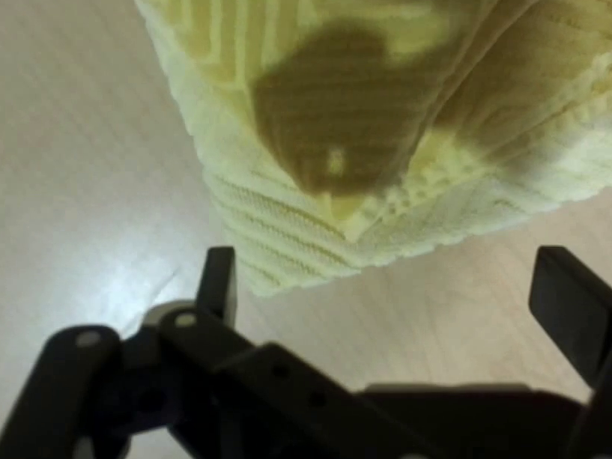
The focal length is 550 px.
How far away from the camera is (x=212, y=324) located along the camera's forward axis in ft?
0.374

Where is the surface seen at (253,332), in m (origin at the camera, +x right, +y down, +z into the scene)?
(-0.025, 0.049, 0.264)

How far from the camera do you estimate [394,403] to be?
0.093 metres

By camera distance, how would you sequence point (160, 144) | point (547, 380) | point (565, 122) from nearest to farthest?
point (565, 122) → point (160, 144) → point (547, 380)

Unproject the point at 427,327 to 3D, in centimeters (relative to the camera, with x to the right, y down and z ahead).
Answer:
(5.7, 4.6, 26.4)

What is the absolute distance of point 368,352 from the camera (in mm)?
267

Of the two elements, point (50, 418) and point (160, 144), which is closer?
point (50, 418)

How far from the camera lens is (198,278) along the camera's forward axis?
0.256 meters

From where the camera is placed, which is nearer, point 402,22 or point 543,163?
point 402,22

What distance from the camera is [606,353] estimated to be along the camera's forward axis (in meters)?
0.129

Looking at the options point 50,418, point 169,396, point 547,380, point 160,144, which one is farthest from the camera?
point 547,380

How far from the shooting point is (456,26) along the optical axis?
17.2 cm

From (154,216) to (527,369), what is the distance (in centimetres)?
19.1

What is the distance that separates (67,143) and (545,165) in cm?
20.1

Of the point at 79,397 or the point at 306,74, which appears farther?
the point at 306,74

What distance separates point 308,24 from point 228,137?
0.058 metres

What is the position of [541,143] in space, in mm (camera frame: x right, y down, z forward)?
(92, -34, 219)

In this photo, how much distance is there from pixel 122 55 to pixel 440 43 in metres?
0.133

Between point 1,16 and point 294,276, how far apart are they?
0.164 metres

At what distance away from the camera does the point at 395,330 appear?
0.868 feet

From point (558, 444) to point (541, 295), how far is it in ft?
0.255

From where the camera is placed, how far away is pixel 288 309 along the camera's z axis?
261 millimetres

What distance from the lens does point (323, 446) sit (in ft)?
0.247
